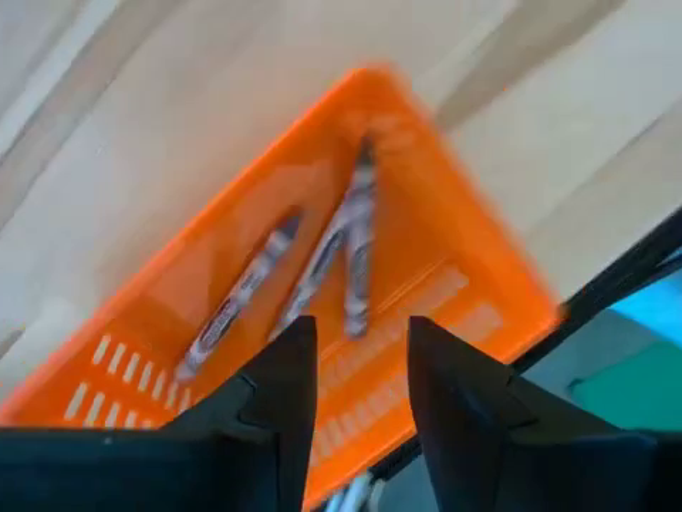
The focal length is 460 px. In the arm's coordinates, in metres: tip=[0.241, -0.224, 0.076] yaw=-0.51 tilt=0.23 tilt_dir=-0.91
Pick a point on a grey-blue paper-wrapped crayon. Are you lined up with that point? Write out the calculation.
Grey-blue paper-wrapped crayon: at (279, 242)
Where the gripper would land: (302, 216)
Gap right in the picture ≈ -0.011 m
Gap up in the picture ≈ -0.009 m
Picture right, in the arm's axes = (cos(yaw), sin(yaw)) = (cos(-0.51), sin(-0.51)) = (0.873, -0.488)
Picture up, in the arm's axes = (-sin(yaw), cos(yaw)) = (0.488, 0.873)
Move = gap right × picture right + gap up × picture up = -0.011 × (0.873, -0.488) + (-0.009) × (0.488, 0.873) = (-0.014, -0.002) m
Target = tip + move = (0.241, -0.224) + (-0.014, -0.002) = (0.227, -0.226) m
Distance to move = √((-0.014)² + (-0.002)²) = 0.014 m
Lined up (within 0.02 m)? 0.014 < 0.02, so yes
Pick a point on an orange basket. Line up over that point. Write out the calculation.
Orange basket: at (452, 275)
Where the gripper would land: (302, 216)
Gap right in the picture ≈ 0.064 m
Gap up in the picture ≈ -0.027 m
Picture right, in the arm's axes = (cos(yaw), sin(yaw)) = (cos(-0.51), sin(-0.51)) = (0.873, -0.488)
Picture up, in the arm's axes = (-sin(yaw), cos(yaw)) = (0.488, 0.873)
Move = gap right × picture right + gap up × picture up = 0.064 × (0.873, -0.488) + (-0.027) × (0.488, 0.873) = (0.043, -0.055) m
Target = tip + move = (0.241, -0.224) + (0.043, -0.055) = (0.284, -0.279) m
Distance to move = √(0.043² + (-0.055)²) = 0.070 m
Already lined up (within 0.02 m)? 0.070 ≥ 0.02, so no
